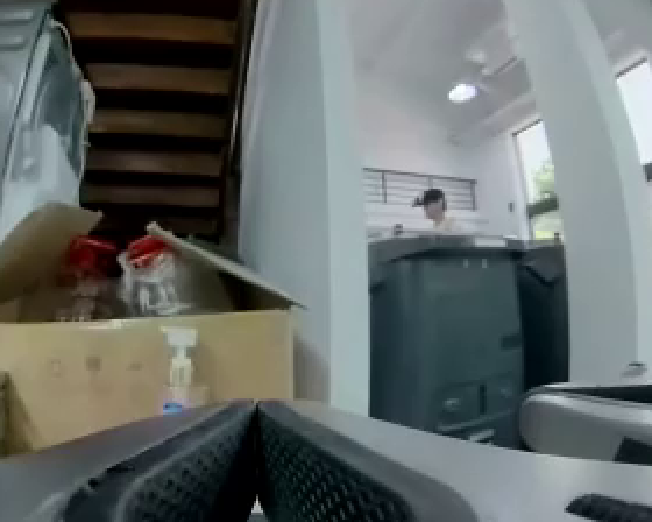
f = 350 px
* **point <94, 87> camera range:** 1.41m
* **Distance (point <557, 292>, point <122, 152>):** 2.30m
* **deeper of point <401, 418> and point <68, 374>:** point <401, 418>
* **foreground pick, point <557, 292> vs point <301, 154>:** point <301, 154>
* **camera-to-point <122, 152> distance:** 1.83m
* **depth of point <285, 455>:** 0.10m
* **distance between point <68, 374> and point <401, 418>:** 0.85m
* **point <94, 87> ↔ point <285, 455> distance:** 1.98m
